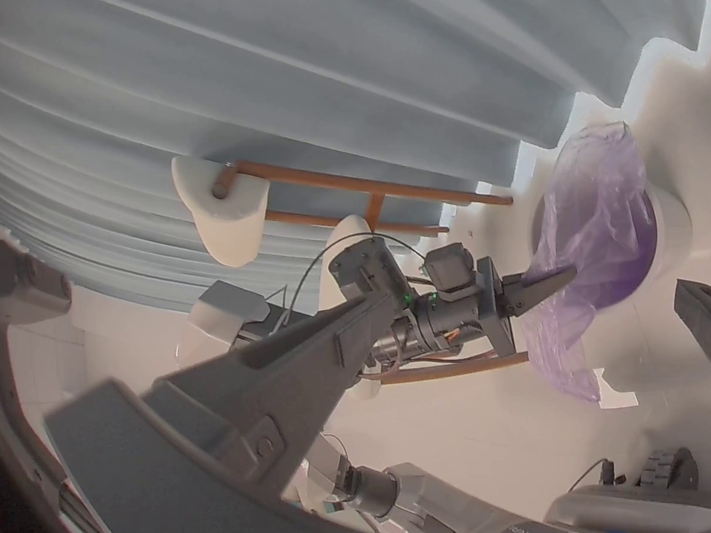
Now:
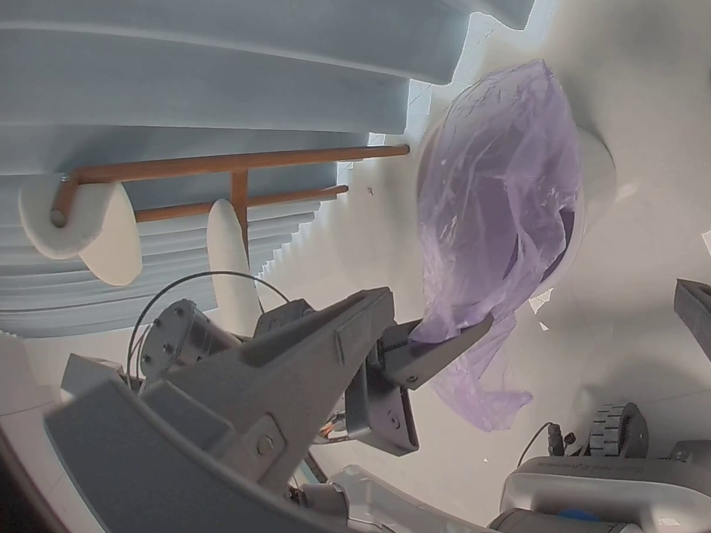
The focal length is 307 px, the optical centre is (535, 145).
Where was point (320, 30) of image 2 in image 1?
[467, 96]
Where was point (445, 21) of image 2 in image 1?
[557, 100]
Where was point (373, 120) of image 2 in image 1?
[485, 171]
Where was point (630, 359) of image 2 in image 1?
[690, 406]
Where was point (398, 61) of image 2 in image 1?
[512, 125]
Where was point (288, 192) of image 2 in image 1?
[398, 223]
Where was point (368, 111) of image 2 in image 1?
[482, 162]
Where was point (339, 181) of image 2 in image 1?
[442, 222]
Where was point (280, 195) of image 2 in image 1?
[391, 224]
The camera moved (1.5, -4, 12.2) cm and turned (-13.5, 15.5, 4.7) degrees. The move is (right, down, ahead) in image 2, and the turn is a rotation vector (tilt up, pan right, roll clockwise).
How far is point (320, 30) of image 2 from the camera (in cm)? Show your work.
In image 1: (467, 96)
Lens distortion: too large to triangulate
Depth ~ 35.8 cm
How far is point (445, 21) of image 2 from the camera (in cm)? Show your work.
In image 1: (557, 100)
Lens distortion: too large to triangulate
Depth ~ 55.0 cm
